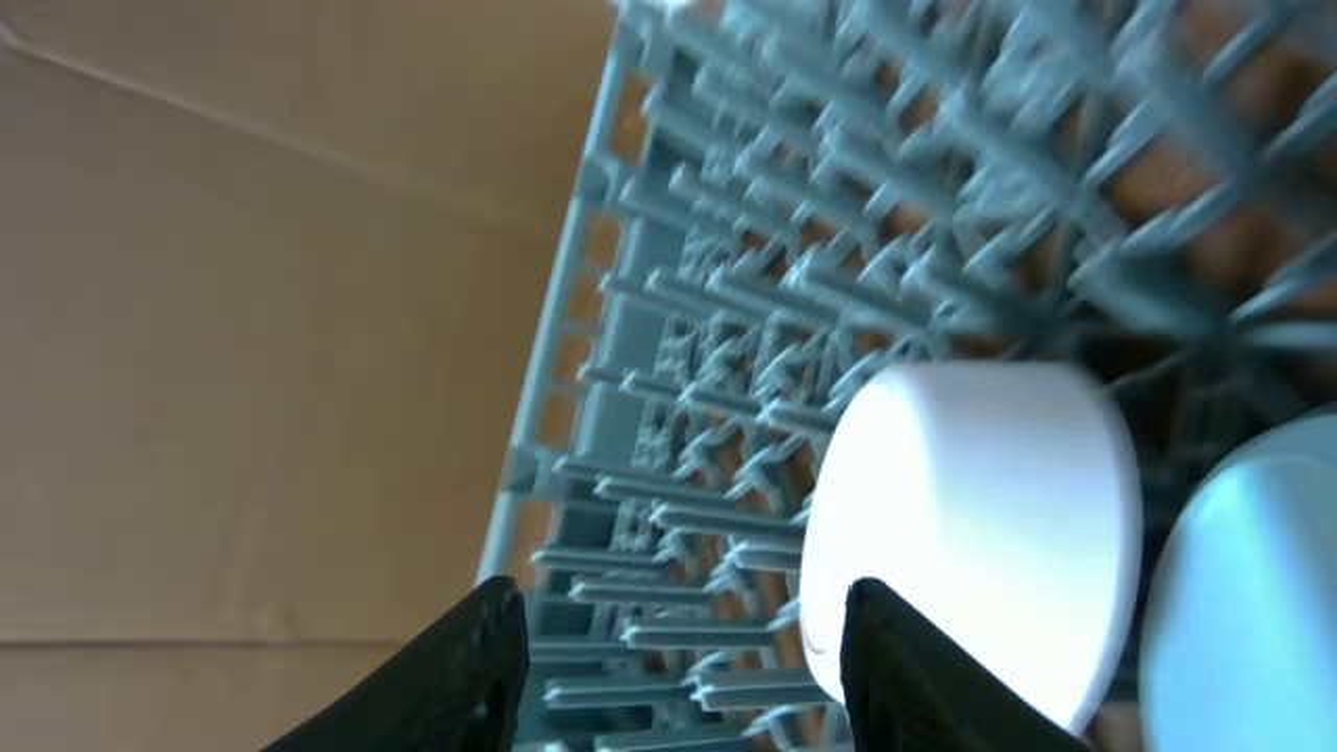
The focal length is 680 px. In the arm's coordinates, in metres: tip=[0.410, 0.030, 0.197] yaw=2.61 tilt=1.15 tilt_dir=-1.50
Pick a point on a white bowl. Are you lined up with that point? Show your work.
White bowl: pixel (972, 512)
Spot straight below the gripper: (1000, 635)
Offset right in the picture: about 0.001 m
Offset up in the picture: about 0.026 m
Picture right, in the arm's axes = (cos(yaw), sin(yaw)) = (cos(2.61), sin(2.61)) = (-0.862, 0.507)
Picture up, in the arm's axes = (-sin(yaw), cos(yaw)) = (-0.507, -0.862)
Move = offset right * picture right + offset up * picture up = 0.001 * (-0.862, 0.507) + 0.026 * (-0.507, -0.862) = (-0.014, -0.022) m
Target = tip + move = (0.410, 0.030) + (-0.014, -0.022) = (0.396, 0.008) m
Length of the move = sqrt((-0.014)^2 + (-0.022)^2) = 0.026 m
Lined up (within 0.02 m)? 0.026 >= 0.02, so no
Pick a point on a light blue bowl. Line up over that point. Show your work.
Light blue bowl: pixel (1254, 565)
Spot straight below the gripper: (1000, 635)
Offset right in the picture: about 0.045 m
Offset up in the picture: about 0.012 m
Picture right, in the arm's axes = (cos(yaw), sin(yaw)) = (cos(2.61), sin(2.61)) = (-0.862, 0.507)
Picture up, in the arm's axes = (-sin(yaw), cos(yaw)) = (-0.507, -0.862)
Move = offset right * picture right + offset up * picture up = 0.045 * (-0.862, 0.507) + 0.012 * (-0.507, -0.862) = (-0.045, 0.012) m
Target = tip + move = (0.410, 0.030) + (-0.045, 0.012) = (0.365, 0.042) m
Length of the move = sqrt((-0.045)^2 + 0.012^2) = 0.047 m
Lined up to begin with (within 0.02 m)? 0.047 >= 0.02, so no
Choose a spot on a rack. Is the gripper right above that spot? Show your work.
Rack: pixel (838, 249)
Spot straight below the gripper: (1000, 635)
Offset right in the picture: about -0.100 m
Offset up in the picture: about 0.190 m
Picture right, in the arm's axes = (cos(yaw), sin(yaw)) = (cos(2.61), sin(2.61)) = (-0.862, 0.507)
Picture up, in the arm's axes = (-sin(yaw), cos(yaw)) = (-0.507, -0.862)
Move = offset right * picture right + offset up * picture up = -0.100 * (-0.862, 0.507) + 0.190 * (-0.507, -0.862) = (-0.010, -0.214) m
Target = tip + move = (0.410, 0.030) + (-0.010, -0.214) = (0.400, -0.184) m
Length of the move = sqrt((-0.010)^2 + (-0.214)^2) = 0.214 m
Lined up (within 0.02 m)? 0.214 >= 0.02, so no
